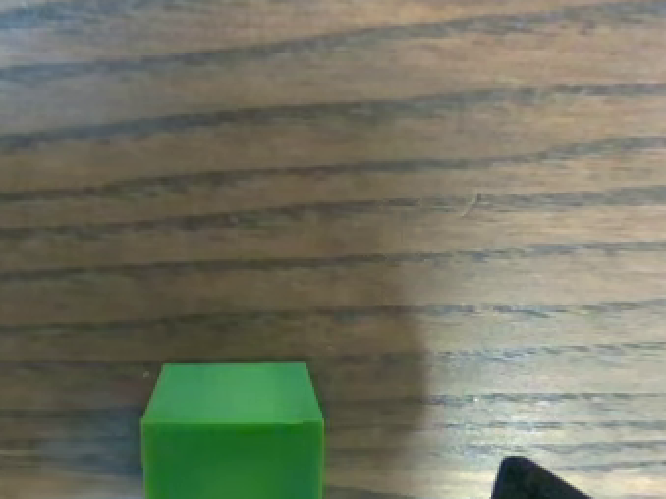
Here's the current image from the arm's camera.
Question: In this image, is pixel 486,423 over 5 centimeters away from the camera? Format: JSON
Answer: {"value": true}

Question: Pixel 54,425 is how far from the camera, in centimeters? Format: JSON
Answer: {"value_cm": 11.4}

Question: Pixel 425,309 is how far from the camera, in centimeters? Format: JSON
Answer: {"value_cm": 12.3}

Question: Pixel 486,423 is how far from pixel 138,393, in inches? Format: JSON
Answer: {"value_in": 2.6}

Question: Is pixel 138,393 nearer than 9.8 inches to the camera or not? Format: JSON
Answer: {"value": true}

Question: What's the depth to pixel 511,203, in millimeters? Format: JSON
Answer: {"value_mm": 123}

